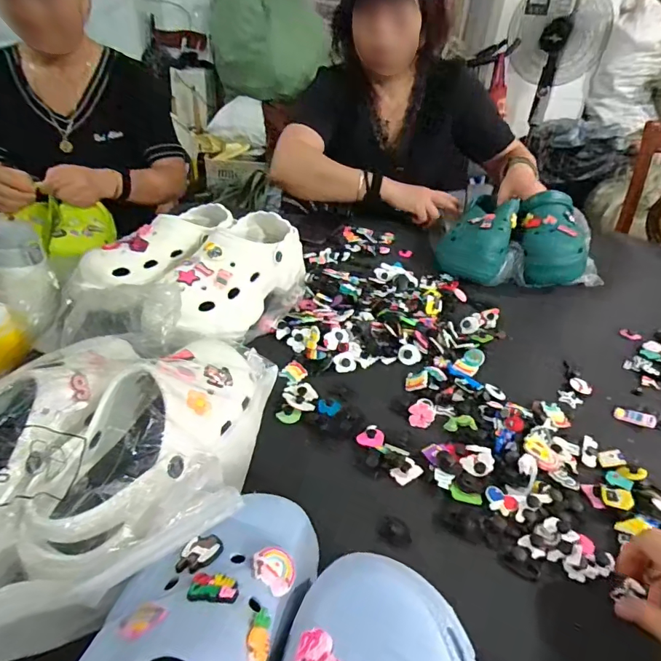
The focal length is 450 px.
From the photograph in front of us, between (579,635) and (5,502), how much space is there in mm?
416

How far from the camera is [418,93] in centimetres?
99.2

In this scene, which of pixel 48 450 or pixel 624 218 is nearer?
pixel 48 450

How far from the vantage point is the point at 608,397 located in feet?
1.833

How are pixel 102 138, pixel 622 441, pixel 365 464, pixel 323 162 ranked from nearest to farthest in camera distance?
pixel 365 464, pixel 622 441, pixel 323 162, pixel 102 138

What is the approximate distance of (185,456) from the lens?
0.344m

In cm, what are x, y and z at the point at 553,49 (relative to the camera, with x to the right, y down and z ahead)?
(115.2, -144.9, 232.6)

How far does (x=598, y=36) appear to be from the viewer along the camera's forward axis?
7.306 feet

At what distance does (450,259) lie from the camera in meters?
0.796

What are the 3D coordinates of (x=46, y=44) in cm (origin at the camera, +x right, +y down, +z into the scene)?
(-56.3, -56.6, 89.2)

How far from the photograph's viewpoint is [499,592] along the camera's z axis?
0.356 meters

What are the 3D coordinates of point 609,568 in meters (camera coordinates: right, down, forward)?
(0.231, 0.197, 0.373)

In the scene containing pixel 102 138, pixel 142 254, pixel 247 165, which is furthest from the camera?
pixel 247 165

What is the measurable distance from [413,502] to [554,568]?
122 millimetres

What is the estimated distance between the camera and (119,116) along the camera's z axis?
3.423ft

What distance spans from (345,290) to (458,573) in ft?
1.373

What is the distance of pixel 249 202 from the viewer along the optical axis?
2.362m

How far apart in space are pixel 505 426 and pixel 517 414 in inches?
0.88

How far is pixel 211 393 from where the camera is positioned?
15.77 inches

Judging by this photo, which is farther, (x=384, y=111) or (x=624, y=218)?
(x=624, y=218)

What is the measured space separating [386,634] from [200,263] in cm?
46.3

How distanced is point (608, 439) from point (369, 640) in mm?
397

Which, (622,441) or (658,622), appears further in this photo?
(622,441)
